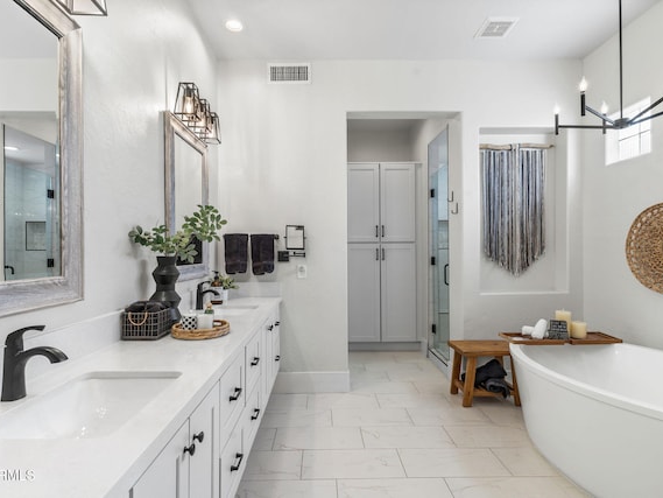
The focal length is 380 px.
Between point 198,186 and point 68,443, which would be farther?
point 198,186

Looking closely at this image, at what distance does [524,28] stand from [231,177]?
2.60 meters

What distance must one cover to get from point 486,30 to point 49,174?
3.05 m

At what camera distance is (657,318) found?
264 centimetres

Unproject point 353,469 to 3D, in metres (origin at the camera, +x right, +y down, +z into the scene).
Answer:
(0.12, 1.25, 2.16)

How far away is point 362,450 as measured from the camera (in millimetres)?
2354

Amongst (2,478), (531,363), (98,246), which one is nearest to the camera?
(2,478)

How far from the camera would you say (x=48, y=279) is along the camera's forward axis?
1224mm

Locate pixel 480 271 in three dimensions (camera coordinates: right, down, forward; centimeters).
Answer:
(141, 21, 360)

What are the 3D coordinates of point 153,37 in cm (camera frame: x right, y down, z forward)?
(-95, -113, 200)

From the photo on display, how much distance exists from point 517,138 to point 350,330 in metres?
2.73

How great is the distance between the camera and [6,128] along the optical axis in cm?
105

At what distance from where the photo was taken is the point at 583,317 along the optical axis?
11.2ft

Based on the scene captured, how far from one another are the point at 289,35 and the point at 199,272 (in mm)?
1959

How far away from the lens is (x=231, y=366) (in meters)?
1.48

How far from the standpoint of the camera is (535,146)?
3.53m

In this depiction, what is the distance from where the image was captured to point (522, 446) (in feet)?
7.98

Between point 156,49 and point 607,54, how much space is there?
3.38 metres

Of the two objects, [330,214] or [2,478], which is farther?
[330,214]

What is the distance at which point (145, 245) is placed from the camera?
5.86 ft

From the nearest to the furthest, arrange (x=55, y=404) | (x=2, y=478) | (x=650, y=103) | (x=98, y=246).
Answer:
1. (x=2, y=478)
2. (x=55, y=404)
3. (x=98, y=246)
4. (x=650, y=103)

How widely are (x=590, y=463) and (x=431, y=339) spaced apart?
2.47m

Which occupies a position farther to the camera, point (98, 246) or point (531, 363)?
point (531, 363)
